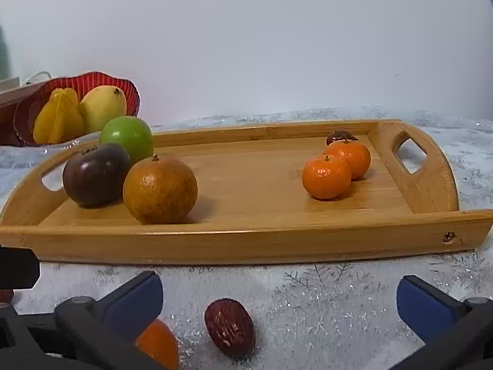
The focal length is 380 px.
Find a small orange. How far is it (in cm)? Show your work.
Location: (326, 174)
Opposite edges: (301, 177), (351, 177)
Size in pixels = 351 - 301 = 50 px
Real size ≈ 3.7 cm
Depth = focal length · real size / size in pixels = 380 · 3.7 / 50 = 28.1 cm
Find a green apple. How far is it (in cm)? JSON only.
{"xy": [127, 130], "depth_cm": 35.8}
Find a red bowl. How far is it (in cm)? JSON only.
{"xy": [27, 110], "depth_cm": 53.2}
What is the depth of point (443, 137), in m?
0.48
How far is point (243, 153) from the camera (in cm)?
40.9
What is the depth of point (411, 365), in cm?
6.3
